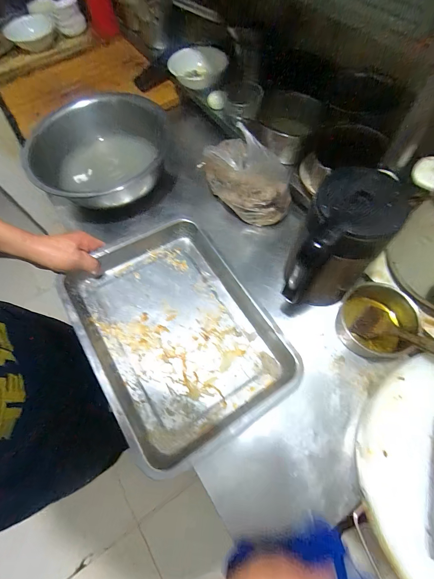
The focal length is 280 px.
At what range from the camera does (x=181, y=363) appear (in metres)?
0.49

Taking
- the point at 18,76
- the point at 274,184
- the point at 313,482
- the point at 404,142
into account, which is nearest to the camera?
the point at 404,142

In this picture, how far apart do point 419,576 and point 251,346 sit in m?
0.37

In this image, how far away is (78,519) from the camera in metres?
1.08

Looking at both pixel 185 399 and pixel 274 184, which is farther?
pixel 274 184

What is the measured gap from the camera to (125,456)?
1.21m

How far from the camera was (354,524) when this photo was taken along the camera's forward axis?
42.1 cm

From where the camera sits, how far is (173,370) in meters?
0.48

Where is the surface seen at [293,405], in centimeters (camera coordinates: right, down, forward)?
(13.9, 21.0, 50.6)

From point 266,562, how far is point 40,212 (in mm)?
1326

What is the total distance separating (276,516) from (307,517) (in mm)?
47

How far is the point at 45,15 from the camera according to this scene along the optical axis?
3.467 feet

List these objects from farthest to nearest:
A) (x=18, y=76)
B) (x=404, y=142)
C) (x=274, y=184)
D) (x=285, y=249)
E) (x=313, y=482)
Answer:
1. (x=18, y=76)
2. (x=285, y=249)
3. (x=274, y=184)
4. (x=313, y=482)
5. (x=404, y=142)

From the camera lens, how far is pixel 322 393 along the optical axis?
0.51 m

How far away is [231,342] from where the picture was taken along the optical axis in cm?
51.5

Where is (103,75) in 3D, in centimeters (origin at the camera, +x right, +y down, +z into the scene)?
(-42.1, -79.1, 102.9)

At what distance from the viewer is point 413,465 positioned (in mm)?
421

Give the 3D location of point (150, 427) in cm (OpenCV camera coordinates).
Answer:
(-10.4, 21.6, 43.7)

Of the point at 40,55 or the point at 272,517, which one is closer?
the point at 272,517

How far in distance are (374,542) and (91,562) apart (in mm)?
1089

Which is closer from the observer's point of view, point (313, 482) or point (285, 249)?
point (313, 482)

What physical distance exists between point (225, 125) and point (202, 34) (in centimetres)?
29.6

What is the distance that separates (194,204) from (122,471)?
1.16m
